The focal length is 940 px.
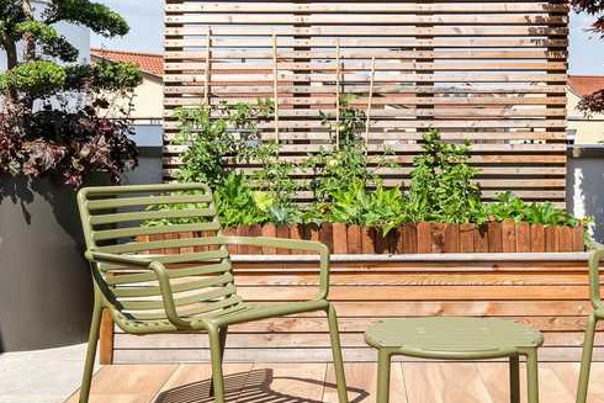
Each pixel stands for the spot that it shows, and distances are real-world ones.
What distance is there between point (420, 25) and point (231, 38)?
119cm

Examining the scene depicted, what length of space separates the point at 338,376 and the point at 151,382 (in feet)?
3.59

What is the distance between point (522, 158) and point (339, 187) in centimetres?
123

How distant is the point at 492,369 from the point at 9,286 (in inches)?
91.9

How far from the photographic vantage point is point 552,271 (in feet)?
14.7

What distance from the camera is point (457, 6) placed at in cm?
576

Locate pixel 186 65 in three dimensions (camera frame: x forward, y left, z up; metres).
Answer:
(5.83, 0.71, 0.84)

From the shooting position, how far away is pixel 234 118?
561 centimetres

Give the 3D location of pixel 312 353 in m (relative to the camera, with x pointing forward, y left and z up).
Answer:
(4.54, -0.06, -0.71)

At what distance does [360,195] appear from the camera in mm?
4951

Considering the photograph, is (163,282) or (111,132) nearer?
(163,282)

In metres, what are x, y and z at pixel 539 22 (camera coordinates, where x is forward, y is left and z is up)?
(5.71, -1.48, 1.11)

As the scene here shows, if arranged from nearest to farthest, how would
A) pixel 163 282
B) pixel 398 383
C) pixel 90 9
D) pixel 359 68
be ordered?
pixel 163 282 < pixel 398 383 < pixel 90 9 < pixel 359 68

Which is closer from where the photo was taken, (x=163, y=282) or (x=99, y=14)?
(x=163, y=282)

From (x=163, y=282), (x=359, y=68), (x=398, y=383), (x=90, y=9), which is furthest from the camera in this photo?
(x=359, y=68)

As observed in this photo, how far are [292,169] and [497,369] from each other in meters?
1.95

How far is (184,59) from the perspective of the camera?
584 centimetres

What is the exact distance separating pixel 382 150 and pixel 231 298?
2149mm

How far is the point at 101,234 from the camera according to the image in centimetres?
374

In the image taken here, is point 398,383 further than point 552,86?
No

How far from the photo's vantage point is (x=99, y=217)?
147 inches

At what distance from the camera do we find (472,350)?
107 inches

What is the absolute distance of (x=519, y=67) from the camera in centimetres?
573
